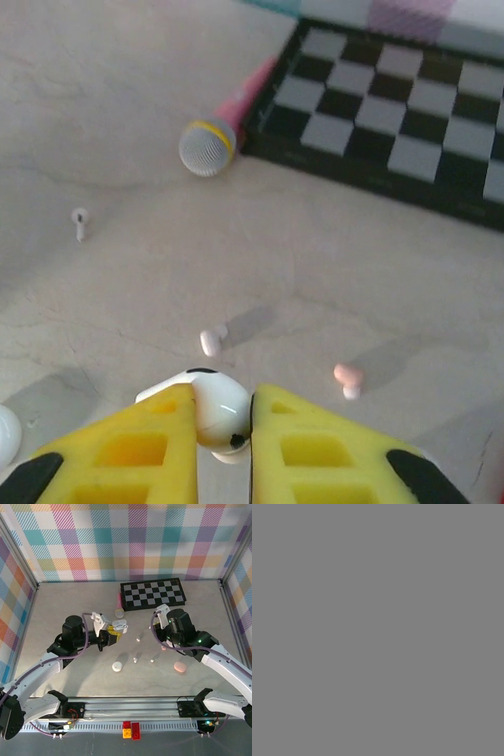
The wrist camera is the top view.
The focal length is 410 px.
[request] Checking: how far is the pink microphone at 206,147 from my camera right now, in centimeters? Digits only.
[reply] 38.0
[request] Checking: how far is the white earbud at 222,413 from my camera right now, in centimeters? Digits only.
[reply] 8.3
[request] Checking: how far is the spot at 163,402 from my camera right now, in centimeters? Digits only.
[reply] 8.0
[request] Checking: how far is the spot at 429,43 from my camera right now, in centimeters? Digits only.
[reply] 44.8
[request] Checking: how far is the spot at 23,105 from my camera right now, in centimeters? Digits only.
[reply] 45.9
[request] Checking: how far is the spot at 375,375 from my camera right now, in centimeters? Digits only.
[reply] 32.7
